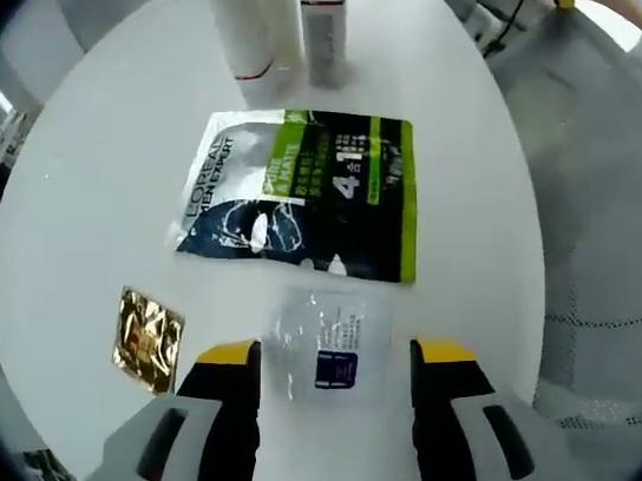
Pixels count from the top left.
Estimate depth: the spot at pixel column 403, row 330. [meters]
Approximately 0.130 m
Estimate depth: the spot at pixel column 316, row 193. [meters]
Approximately 0.149 m
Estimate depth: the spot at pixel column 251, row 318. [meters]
Approximately 0.135 m
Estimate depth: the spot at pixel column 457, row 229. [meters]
Approximately 0.144 m
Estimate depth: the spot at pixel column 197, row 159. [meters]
Approximately 0.166 m
